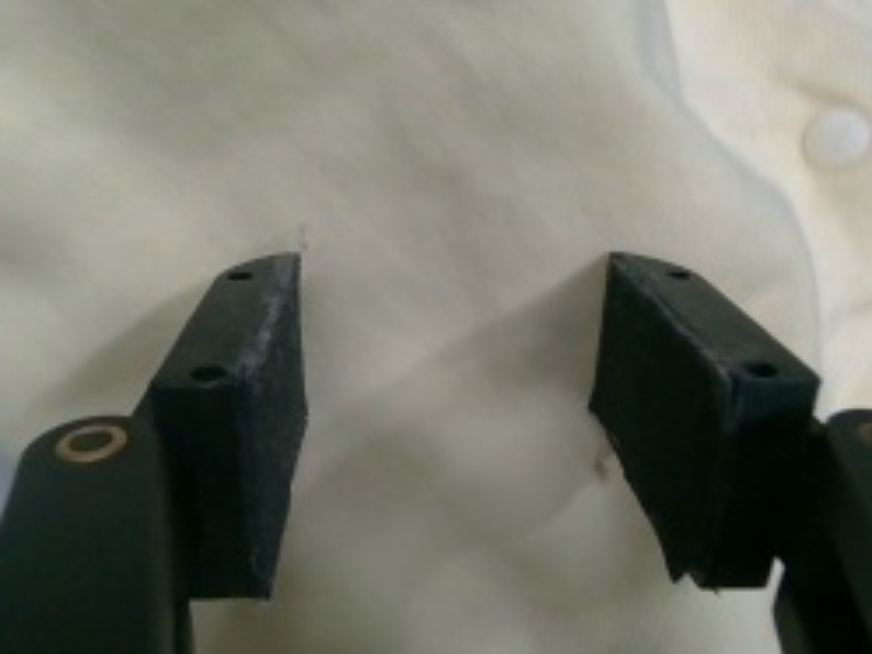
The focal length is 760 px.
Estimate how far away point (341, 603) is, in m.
0.125
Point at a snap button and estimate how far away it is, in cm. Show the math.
Pixel: (838, 134)
Edges: (807, 138), (870, 138)
Size in the image = 870 − 807 = 63 px
Physical size ≈ 1.5 cm
Distance from the camera = focal length × physical size / size in the image = 760 × 1.5 / 63 = 18.1 cm
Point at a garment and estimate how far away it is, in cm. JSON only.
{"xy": [33, 131], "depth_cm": 13.1}
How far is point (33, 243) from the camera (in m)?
0.121
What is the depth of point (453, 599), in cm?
12.7
